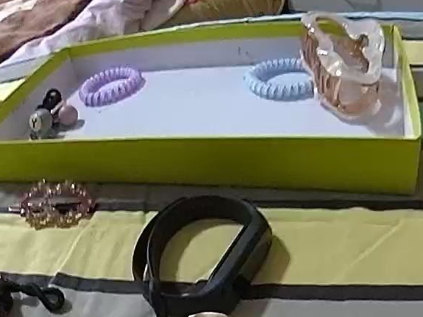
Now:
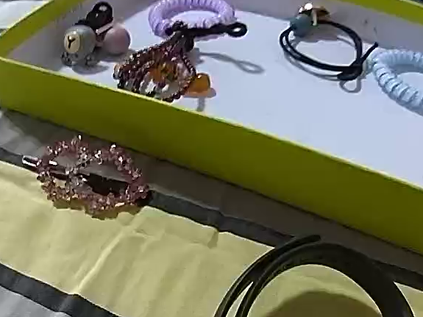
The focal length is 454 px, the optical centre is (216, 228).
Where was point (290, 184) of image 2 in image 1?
[184, 168]
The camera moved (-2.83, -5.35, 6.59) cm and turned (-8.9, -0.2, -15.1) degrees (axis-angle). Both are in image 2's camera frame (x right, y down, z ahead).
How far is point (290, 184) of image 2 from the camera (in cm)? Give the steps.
Match in image 1: (184, 168)
Lens distortion: small
With the camera's turn undone = (184, 168) rotated by (8.9, 0.2, 15.1) degrees = (211, 89)
Disparity in y = 89 - 184 = -95 px
Pixels from centre = 89 - 228 = -139 px
Depth = (focal length * move down - pixels from centre * move ahead) / disparity = (454 * (-5.35) - (-139) * 6.59) / (-95) = (-2428.9 - (-916.01)) / (-95) = -1512.89 / (-95) = 15.9 cm
